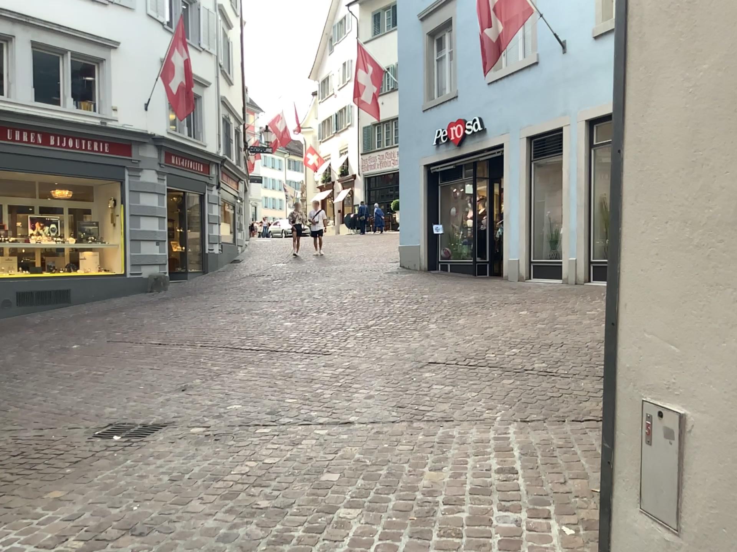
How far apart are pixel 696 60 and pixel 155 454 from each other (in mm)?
3482

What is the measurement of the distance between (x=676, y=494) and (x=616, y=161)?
87cm

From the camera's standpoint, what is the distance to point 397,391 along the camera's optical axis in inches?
195

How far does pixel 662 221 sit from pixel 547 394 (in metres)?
3.17

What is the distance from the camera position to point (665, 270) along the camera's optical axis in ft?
5.03

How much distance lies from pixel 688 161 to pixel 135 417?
14.4 feet

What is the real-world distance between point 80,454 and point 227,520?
1.63 metres

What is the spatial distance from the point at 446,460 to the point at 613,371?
1.76 meters

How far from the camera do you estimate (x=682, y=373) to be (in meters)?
1.47

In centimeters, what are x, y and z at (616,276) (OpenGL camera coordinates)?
(71, 0, -171)

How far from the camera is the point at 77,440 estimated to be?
13.7 ft

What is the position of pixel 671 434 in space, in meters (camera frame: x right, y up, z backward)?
(0.76, -0.39, -1.50)

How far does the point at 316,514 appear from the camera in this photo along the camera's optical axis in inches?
106

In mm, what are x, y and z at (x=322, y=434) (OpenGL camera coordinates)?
(-259, -1026, -3967)

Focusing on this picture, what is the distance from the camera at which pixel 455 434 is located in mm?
3734

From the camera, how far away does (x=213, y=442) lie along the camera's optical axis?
13.0ft

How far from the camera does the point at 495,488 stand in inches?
113

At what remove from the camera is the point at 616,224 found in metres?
1.70
